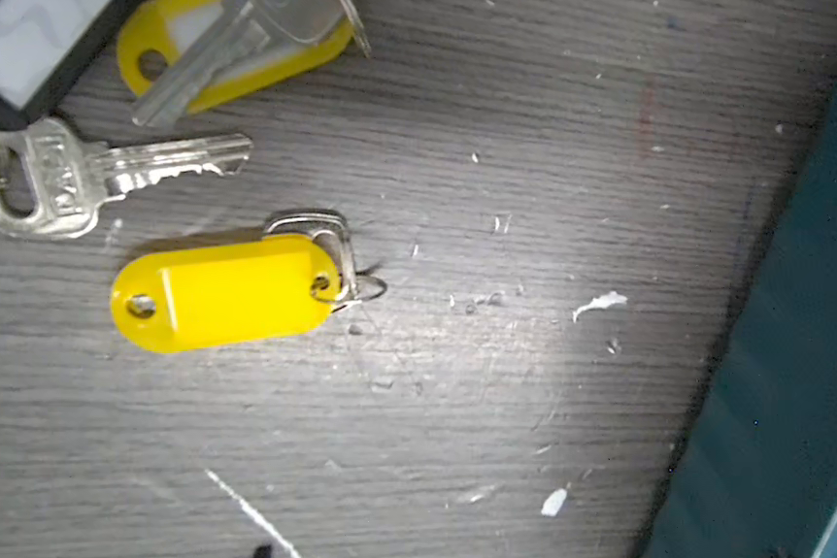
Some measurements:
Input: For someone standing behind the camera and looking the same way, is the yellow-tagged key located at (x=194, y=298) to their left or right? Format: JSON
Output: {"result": "left"}
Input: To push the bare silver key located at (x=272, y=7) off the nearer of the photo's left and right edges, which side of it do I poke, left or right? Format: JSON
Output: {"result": "right"}
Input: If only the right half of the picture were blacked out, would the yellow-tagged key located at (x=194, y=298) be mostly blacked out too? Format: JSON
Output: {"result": "no"}
